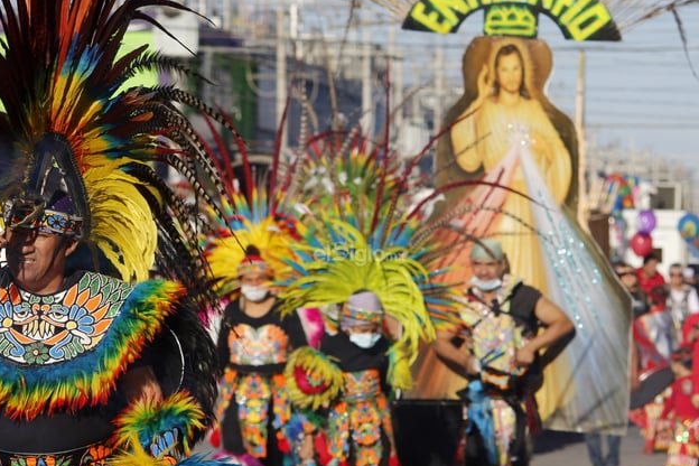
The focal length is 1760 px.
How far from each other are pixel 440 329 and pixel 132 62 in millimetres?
5824

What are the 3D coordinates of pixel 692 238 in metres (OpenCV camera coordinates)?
(7.05, 0.10, 36.20)

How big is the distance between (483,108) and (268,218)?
75.7 inches

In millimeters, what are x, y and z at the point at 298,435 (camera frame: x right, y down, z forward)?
(-347, 1374, 11949)

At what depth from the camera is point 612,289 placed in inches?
525

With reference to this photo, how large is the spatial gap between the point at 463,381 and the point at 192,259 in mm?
7135

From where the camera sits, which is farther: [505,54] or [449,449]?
[505,54]

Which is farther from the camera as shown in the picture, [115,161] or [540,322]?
[540,322]

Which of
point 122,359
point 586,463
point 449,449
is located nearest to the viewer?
point 122,359

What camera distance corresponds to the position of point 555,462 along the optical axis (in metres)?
15.8

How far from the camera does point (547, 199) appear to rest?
1340cm

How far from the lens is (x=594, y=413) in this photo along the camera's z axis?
13.2 metres

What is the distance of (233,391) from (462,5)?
3.48m

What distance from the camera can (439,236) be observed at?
1315cm

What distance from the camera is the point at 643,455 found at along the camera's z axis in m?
17.1

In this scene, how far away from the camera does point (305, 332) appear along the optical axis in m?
12.4

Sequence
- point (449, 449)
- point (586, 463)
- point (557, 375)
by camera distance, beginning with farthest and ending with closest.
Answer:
1. point (586, 463)
2. point (557, 375)
3. point (449, 449)

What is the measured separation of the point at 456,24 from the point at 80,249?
26.4 feet

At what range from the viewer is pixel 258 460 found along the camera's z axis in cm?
1191

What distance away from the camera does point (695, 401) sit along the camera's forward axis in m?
13.4

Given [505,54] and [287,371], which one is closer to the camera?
[287,371]

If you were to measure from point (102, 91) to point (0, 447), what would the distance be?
116 cm

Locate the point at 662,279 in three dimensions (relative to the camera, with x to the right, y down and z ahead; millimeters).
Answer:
(3166, 469, 17835)
